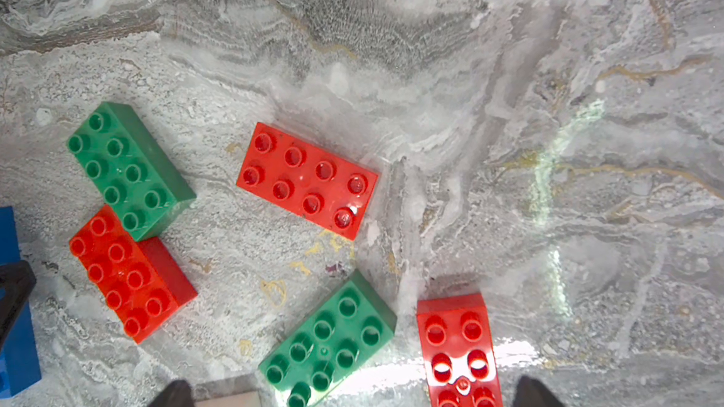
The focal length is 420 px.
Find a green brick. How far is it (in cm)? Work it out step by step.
Position in the image: (346, 330)
Edges: (281, 391), (380, 298)
Size in pixels = √((380 - 281)² + (391 - 298)²) = 136 px
Actual size ≈ 6.5 cm
Depth = focal length · actual size / size in pixels = 420 · 6.5 / 136 = 20.1 cm
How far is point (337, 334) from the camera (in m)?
0.202
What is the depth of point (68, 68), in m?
0.244
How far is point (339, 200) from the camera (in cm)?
19.9
